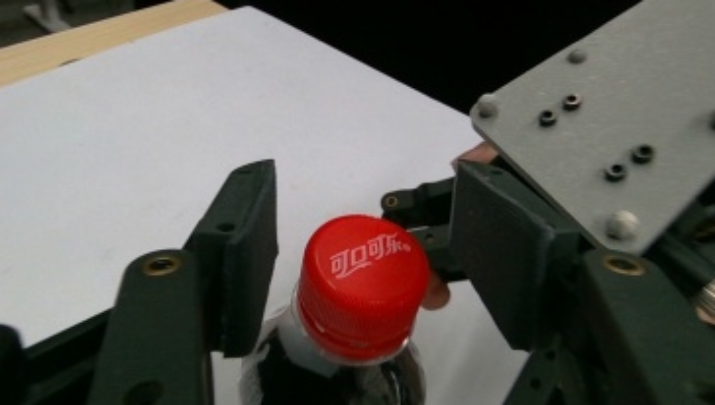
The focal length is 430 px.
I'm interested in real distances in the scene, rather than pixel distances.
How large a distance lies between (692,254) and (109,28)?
1.930ft

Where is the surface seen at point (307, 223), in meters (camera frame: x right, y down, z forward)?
(-0.042, 0.017, 0.350)

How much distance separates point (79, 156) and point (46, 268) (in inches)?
4.29

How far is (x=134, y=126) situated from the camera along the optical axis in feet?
1.231

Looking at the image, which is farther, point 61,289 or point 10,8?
point 10,8

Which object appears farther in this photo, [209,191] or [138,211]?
[209,191]

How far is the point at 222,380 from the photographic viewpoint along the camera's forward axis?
252mm

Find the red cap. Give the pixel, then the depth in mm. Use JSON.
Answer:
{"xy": [364, 284], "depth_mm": 91}

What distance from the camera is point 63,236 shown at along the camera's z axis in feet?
0.942

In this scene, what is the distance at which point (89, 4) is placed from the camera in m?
1.558

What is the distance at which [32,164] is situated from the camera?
1.052 ft

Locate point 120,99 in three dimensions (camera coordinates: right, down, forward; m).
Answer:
(-0.228, -0.099, 0.395)

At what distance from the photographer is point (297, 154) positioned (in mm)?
404

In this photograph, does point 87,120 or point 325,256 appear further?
point 87,120

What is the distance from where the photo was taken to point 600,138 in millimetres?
119

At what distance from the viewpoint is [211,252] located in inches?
3.04

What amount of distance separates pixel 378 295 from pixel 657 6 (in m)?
0.130
